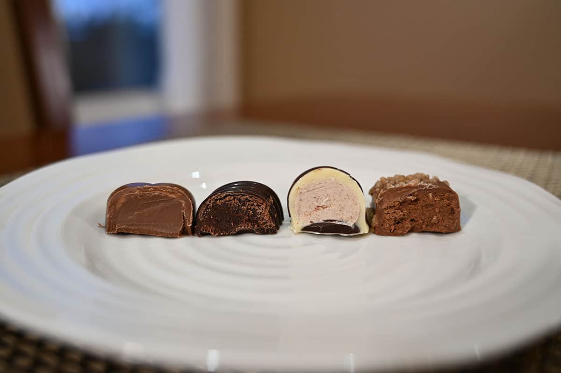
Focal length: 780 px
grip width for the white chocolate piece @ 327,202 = 2.4 cm
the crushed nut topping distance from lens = 24.3 cm
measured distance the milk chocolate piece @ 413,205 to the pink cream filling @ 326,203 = 2.7 cm
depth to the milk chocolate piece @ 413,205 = 23.9 cm
